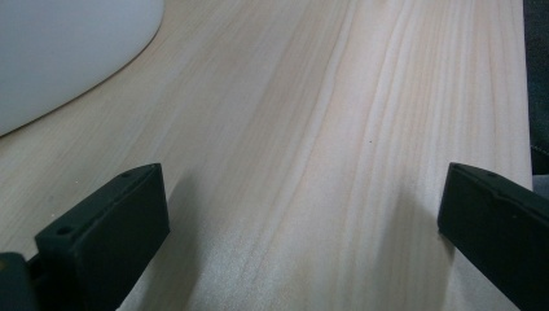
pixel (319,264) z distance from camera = 91mm.
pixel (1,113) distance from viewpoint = 104mm.
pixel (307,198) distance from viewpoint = 102mm.
